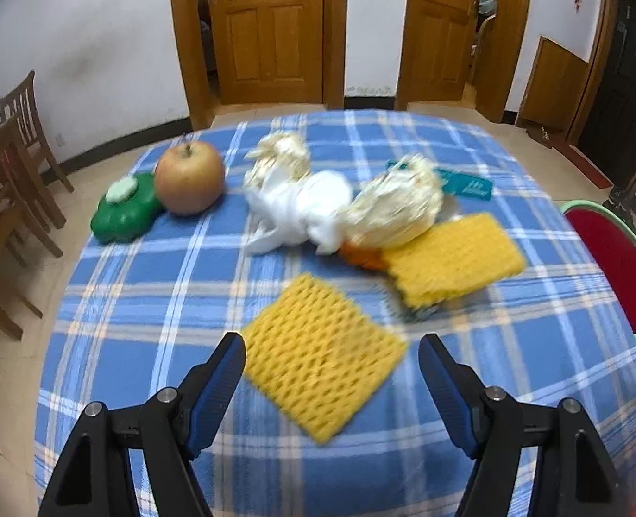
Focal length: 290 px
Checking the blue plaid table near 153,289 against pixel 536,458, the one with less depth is pixel 536,458.
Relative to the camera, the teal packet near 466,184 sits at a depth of 18.3cm.
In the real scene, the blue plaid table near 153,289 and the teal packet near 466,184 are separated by 24.9cm, point to point.
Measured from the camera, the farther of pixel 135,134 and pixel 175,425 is pixel 135,134.
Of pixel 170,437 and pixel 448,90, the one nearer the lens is pixel 170,437.
